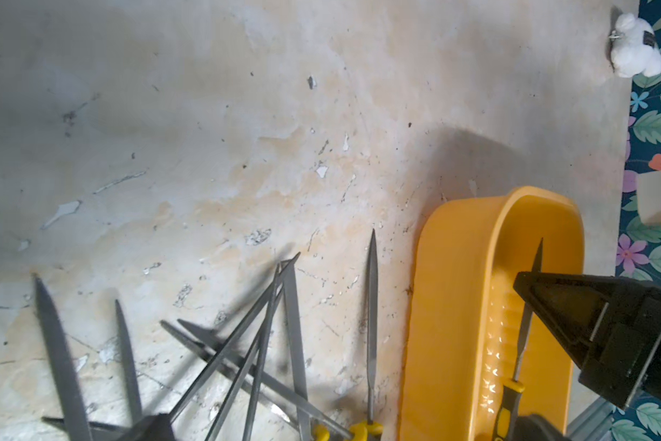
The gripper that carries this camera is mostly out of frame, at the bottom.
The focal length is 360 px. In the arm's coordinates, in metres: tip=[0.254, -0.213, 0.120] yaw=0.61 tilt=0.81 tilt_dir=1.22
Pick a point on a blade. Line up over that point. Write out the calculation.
Blade: pixel (61, 366)
Going straight down, the gripper lands at: (203, 331)
Offset right in the picture ≈ -0.054 m
Offset up in the picture ≈ -0.002 m
Picture right, in the arm's axes = (cos(yaw), sin(yaw)) = (cos(0.61), sin(0.61)) = (0.820, 0.573)
Picture up, in the arm's axes = (-sin(yaw), cos(yaw)) = (-0.573, 0.820)
Move = offset right × picture right + offset up × picture up = -0.054 × (0.820, 0.573) + (-0.002) × (-0.573, 0.820) = (-0.043, -0.033) m
Target = tip + move = (0.254, -0.213) + (-0.043, -0.033) = (0.211, -0.246) m
Distance to move = √((-0.043)² + (-0.033)²) = 0.054 m
Lined up to begin with (within 0.02 m)? 0.054 ≥ 0.02, so no
